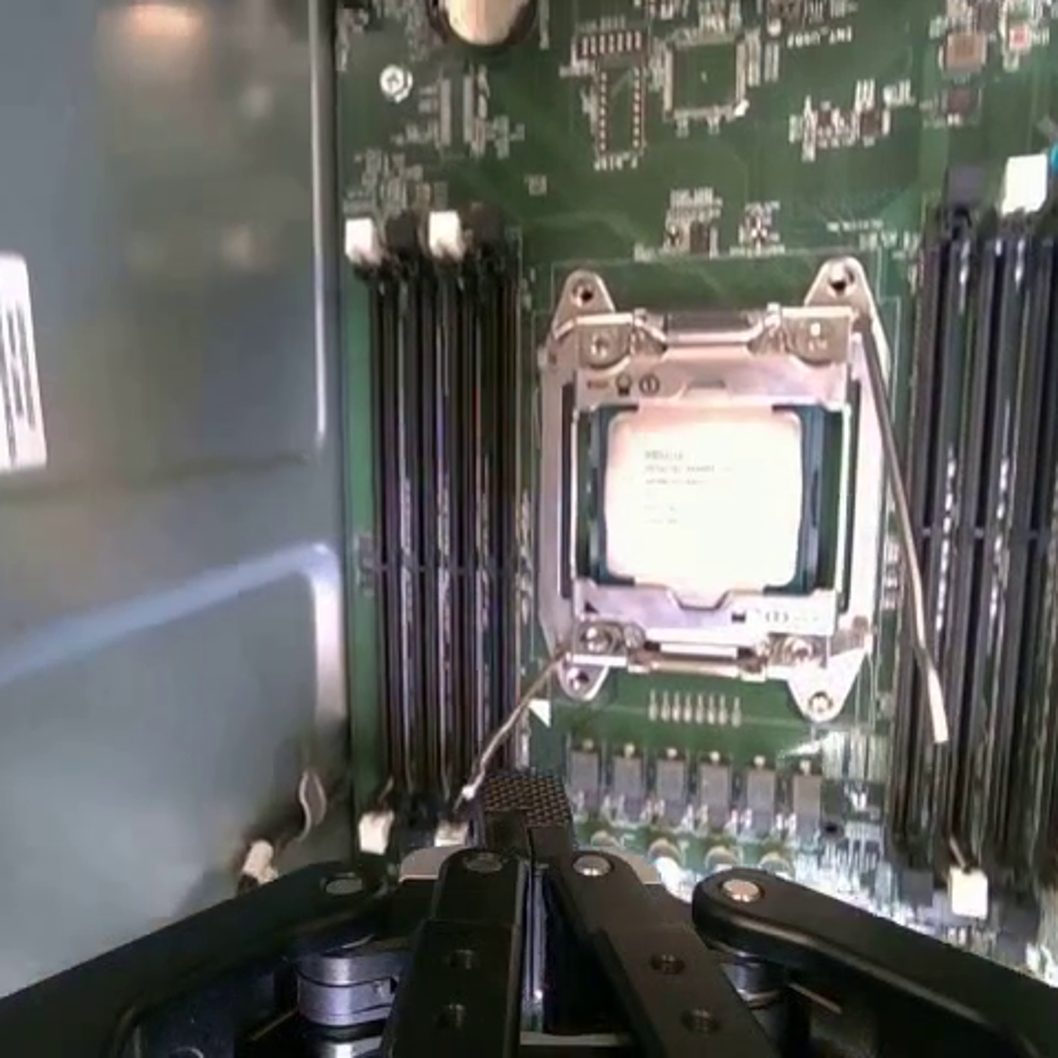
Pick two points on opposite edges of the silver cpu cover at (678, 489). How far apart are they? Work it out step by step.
True span ≈ 8.0 cm
Opposite edges: (538, 489), (902, 489)
Apparent span = 902 - 538 = 364 px
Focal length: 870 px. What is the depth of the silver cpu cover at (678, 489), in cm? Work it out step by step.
Distance from the camera = focal length · true span / apparent span = 870 · 8.0 / 364 = 19.1 cm
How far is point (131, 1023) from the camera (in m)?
0.084
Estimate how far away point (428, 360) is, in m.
0.213
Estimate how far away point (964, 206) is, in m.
0.163
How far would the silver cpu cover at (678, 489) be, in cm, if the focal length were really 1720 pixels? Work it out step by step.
Distance from the camera = focal length · true span / apparent span = 1720 · 8.0 / 364 = 37.8 cm
